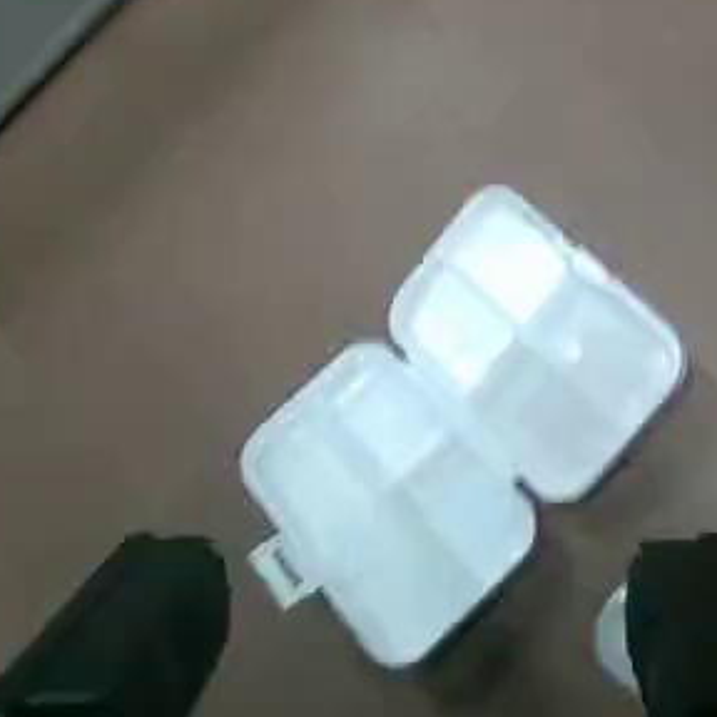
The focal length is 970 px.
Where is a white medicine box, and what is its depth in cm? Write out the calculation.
Location: (529, 367)
Edge pixels: (290, 604), (604, 267)
Span in pixels = √((604 − 290)² + (604 − 267)²) = 461 px
Real span ≈ 16.2 cm
Depth = focal length × real span ÷ span in pixels = 970 × 16.2 ÷ 461 = 34.1 cm
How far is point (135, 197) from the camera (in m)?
0.477
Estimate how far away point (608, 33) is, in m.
0.409
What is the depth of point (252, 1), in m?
0.491
